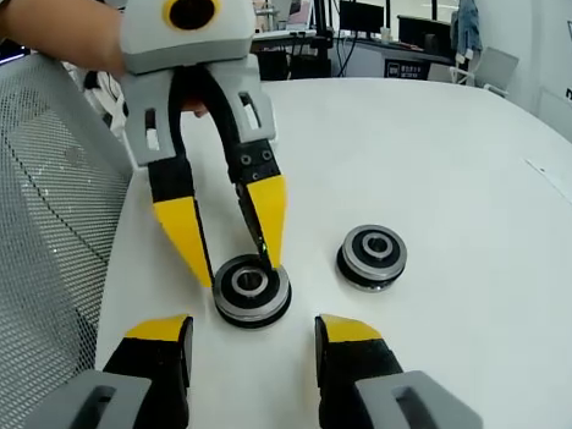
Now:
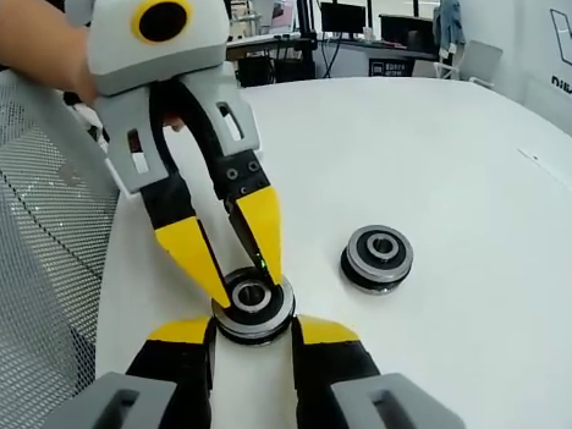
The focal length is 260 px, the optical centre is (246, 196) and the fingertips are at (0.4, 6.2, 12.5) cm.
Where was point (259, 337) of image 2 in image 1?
[255, 320]
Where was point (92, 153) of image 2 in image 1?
[104, 138]
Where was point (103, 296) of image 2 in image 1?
[108, 278]
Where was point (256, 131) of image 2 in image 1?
[273, 122]
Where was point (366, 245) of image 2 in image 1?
[361, 243]
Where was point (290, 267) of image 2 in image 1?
[288, 258]
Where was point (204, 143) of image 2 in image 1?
[224, 129]
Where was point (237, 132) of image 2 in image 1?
[255, 121]
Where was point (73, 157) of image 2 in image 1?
[86, 141]
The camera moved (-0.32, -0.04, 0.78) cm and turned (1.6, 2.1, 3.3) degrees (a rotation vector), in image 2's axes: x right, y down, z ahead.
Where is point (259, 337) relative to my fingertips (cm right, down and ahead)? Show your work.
Match in image 1: (255, 320)
Lens distortion: too large to triangulate
Estimated depth ~ 11.0 cm
Right of the camera ~ 0.6 cm
Down from the camera ~ 6.6 cm
Offset = (right, down, depth) - fingertips = (0.6, 6.6, 11.0) - (0.4, 6.2, 12.5) = (0.2, 0.4, -1.5) cm
Is that point where the fingertips would close? yes
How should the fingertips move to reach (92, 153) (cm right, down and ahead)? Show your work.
Match in image 1: (104, 138)
Lens distortion: too large to triangulate
Estimated depth ~ 26.1 cm
Right of the camera ~ -17.9 cm
Down from the camera ~ -5.0 cm
Offset = (right, down, depth) - fingertips = (-17.9, -5.0, 26.1) - (0.4, 6.2, 12.5) = (-18.3, -11.2, 13.6) cm
Is that point where the fingertips would close? no
